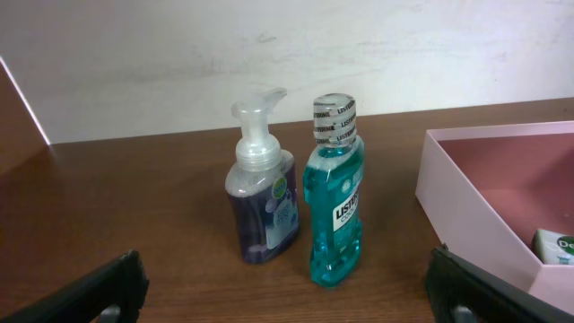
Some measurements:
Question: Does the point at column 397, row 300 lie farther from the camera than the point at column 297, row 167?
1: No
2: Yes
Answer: 1

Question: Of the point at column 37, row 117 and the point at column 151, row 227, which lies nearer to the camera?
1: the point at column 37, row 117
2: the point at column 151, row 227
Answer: 2

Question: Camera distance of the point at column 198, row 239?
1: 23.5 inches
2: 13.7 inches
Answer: 2

